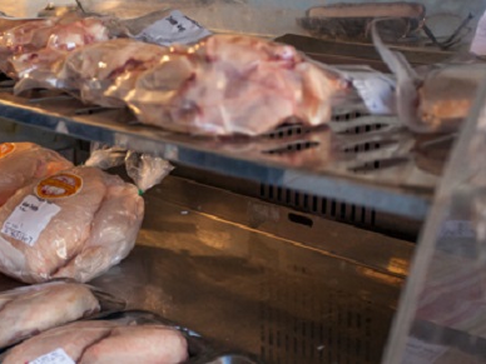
what is distance between the clear plastic wrap located at <233, 88> and the metal display shelf located at <261, 159>
=> Somewhere around 14 cm.
How far does the metal display shelf located at <261, 159> lie from the point of view of this shot?
=> Estimated at 163 cm.
Please identify which of the clear plastic wrap located at <233, 88> and pixel <380, 278> is nearest the camera.
=> The clear plastic wrap located at <233, 88> is nearer the lens.
Looking at this photo, what's the depth of pixel <143, 287>?
=> It's about 227 cm away.
